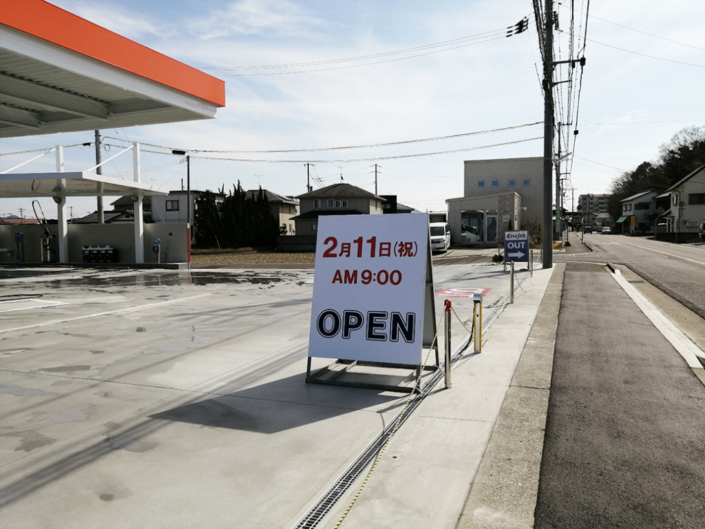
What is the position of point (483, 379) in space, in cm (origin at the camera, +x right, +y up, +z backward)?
(161, -141, -635)

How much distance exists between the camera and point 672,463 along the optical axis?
402 cm

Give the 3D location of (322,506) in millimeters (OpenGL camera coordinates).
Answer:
(-200, -1618, -3467)

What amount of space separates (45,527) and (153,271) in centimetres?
2289

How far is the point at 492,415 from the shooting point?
203 inches

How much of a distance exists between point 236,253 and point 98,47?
32808 millimetres

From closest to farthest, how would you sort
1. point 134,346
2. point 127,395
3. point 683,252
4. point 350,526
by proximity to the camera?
point 350,526
point 127,395
point 134,346
point 683,252

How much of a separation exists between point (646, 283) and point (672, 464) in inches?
632

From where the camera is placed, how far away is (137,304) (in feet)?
43.8

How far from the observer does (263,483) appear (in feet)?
12.4

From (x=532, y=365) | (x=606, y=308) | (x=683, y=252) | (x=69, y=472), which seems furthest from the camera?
(x=683, y=252)

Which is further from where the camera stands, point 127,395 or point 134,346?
point 134,346

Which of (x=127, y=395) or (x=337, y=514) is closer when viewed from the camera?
(x=337, y=514)

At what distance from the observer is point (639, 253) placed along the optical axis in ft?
110

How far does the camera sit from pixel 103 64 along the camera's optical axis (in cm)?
1123

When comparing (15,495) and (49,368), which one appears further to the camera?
(49,368)

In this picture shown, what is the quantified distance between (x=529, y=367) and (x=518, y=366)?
15 cm

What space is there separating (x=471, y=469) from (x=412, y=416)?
4.01ft

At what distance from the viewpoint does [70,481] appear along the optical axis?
3.86 meters

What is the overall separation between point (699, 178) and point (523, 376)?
240ft

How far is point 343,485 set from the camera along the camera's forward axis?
3.76 meters

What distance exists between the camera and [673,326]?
10086 millimetres

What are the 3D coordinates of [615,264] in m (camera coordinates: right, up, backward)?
(12.84, -0.02, -25.28)
